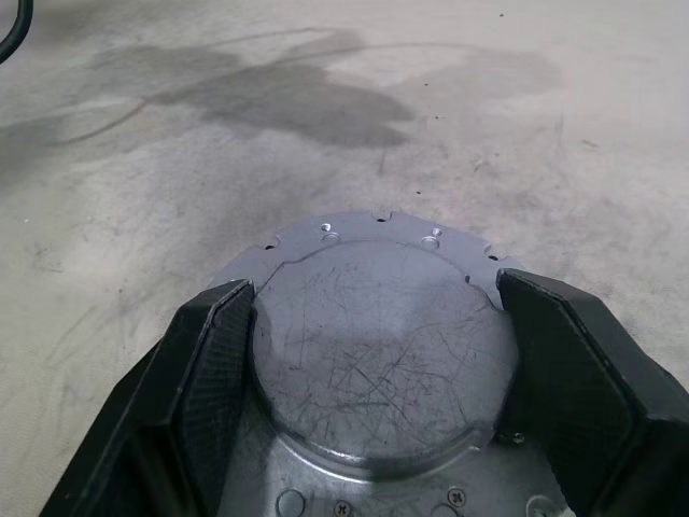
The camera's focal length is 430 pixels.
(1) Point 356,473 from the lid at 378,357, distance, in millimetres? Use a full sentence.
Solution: The actual distance between point 356,473 and the lid at 378,357 is close to 23 mm.
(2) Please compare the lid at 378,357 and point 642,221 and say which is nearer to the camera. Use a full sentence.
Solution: Of the two, the lid at 378,357 and point 642,221, the one nearest the camera is the lid at 378,357.
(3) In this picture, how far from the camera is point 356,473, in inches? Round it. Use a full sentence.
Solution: In this image, the depth of point 356,473 is roughly 3 in.
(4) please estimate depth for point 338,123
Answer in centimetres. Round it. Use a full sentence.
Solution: Point 338,123 has a depth from the camera of 22 cm.
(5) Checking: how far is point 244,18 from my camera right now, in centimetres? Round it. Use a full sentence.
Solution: Point 244,18 appears at a camera distance of 34 cm.
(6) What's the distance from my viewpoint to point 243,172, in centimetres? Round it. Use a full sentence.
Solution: Along the camera's viewing axis, point 243,172 is 20 cm out.
